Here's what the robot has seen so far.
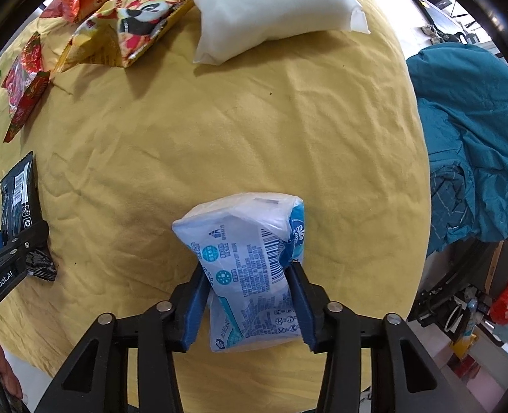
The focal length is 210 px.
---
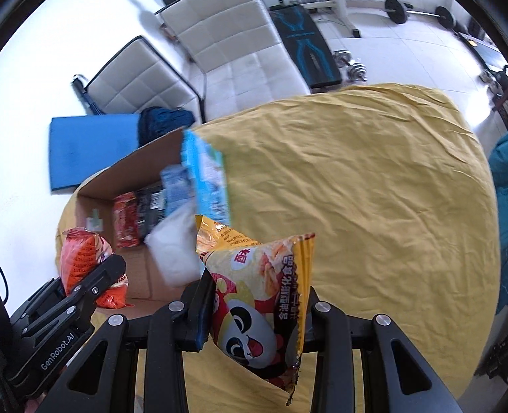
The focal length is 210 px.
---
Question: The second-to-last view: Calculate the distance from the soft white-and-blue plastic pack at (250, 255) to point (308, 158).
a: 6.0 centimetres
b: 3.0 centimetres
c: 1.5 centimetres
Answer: a

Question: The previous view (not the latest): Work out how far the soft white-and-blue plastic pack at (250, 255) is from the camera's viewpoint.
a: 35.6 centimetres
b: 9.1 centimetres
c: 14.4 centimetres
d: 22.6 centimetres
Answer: b

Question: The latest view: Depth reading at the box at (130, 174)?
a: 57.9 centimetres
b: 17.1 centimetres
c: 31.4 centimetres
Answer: c

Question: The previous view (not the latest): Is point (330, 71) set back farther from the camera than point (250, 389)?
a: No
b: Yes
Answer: a

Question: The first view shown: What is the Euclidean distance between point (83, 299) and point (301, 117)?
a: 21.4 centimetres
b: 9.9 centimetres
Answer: a

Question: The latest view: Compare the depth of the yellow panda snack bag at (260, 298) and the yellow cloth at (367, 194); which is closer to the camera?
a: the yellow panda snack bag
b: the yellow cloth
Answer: a

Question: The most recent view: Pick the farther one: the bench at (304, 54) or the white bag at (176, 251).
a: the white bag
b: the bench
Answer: b

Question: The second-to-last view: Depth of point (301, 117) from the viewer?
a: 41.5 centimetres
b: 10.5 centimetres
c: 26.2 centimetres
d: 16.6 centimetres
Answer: b

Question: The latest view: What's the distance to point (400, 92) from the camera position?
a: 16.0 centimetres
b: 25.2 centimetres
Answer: b

